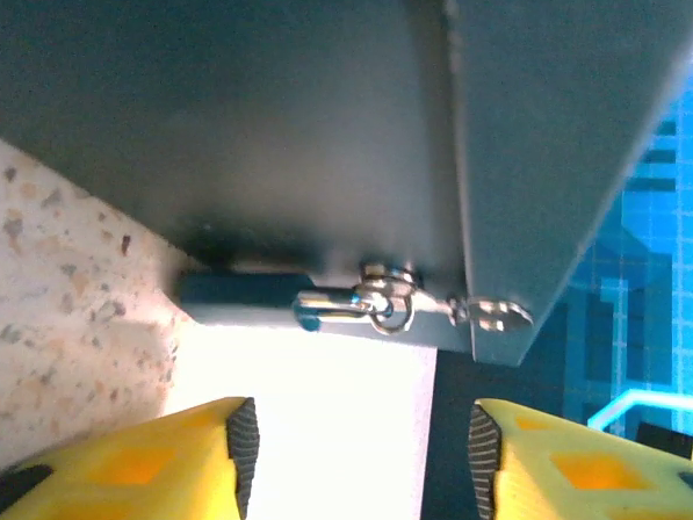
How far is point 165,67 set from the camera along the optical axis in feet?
0.138

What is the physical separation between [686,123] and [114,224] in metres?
0.785

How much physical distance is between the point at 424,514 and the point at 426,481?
44 mm

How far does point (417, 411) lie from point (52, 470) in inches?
17.18

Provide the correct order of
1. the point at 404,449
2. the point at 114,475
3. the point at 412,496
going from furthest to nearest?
1. the point at 412,496
2. the point at 404,449
3. the point at 114,475

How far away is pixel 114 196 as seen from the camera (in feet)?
0.242

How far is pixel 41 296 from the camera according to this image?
2.66 inches

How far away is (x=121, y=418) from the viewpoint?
0.084 meters

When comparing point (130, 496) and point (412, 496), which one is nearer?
point (130, 496)

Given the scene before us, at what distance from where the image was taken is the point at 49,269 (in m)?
0.069

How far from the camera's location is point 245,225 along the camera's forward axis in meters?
0.076

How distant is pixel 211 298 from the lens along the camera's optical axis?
0.304 feet

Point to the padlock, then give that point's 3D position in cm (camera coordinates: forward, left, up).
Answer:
(354, 305), at (8.3, -0.2, -0.8)

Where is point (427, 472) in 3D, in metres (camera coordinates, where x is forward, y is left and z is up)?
(0.625, -0.113, -0.296)

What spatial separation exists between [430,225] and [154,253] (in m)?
0.056

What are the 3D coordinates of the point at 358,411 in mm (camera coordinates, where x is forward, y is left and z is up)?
(244, -6, -82)

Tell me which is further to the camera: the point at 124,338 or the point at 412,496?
the point at 412,496

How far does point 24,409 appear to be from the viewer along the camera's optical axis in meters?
0.067
